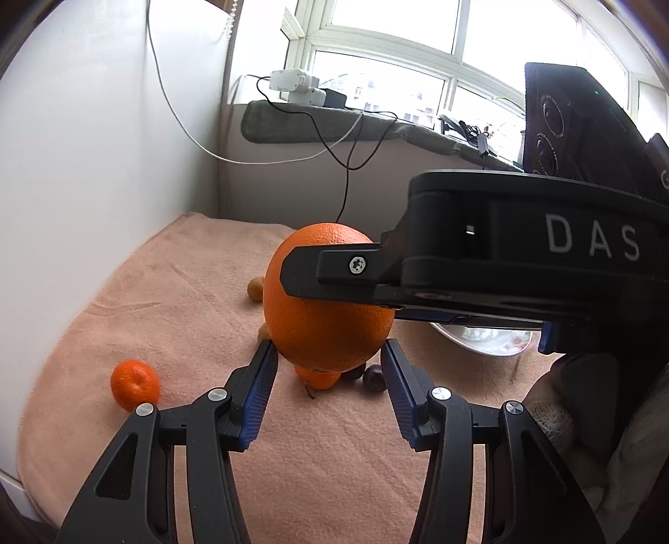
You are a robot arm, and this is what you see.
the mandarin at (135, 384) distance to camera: 12.9 cm
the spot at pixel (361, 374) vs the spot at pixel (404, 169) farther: the spot at pixel (404, 169)
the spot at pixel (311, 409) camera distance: 17.5 cm
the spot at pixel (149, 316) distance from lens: 21.2 cm
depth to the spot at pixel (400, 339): 24.8 cm
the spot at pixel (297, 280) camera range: 9.1 cm
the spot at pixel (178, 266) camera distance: 27.7 cm
